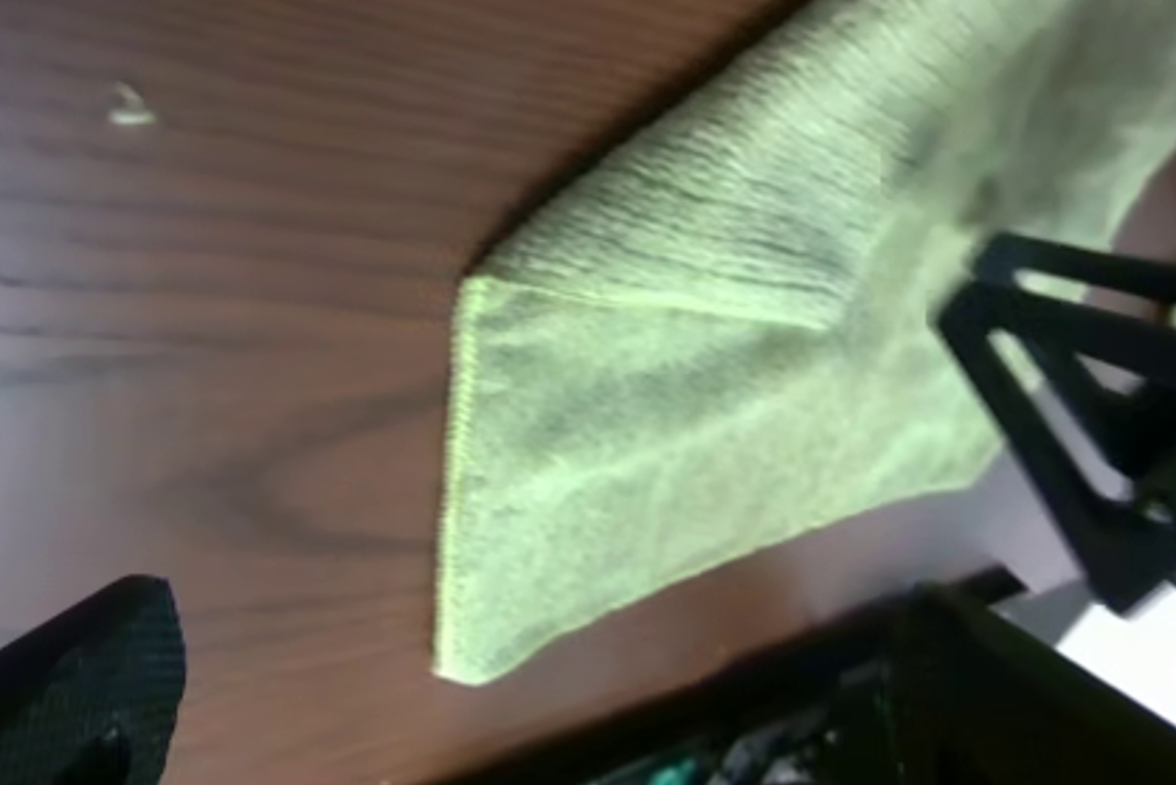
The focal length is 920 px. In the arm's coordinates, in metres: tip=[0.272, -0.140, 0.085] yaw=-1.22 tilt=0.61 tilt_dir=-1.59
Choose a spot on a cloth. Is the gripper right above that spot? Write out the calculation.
Cloth: pixel (744, 330)
Spot straight below the gripper: (220, 200)
Error right in the image ≈ 0.134 m
Error up in the image ≈ -0.084 m
Image right, in the arm's axes = (cos(yaw), sin(yaw)) = (cos(-1.22), sin(-1.22)) = (0.344, -0.939)
Image up, in the arm's axes = (-sin(yaw), cos(yaw)) = (0.939, 0.344)
Move = error right × image right + error up × image up = 0.134 × (0.344, -0.939) + (-0.084) × (0.939, 0.344) = (-0.033, -0.155) m
Target = tip + move = (0.272, -0.140) + (-0.033, -0.155) = (0.239, -0.295) m
Distance to move = √((-0.033)² + (-0.155)²) = 0.158 m
Lined up (within 0.02 m)? 0.158 ≥ 0.02, so no
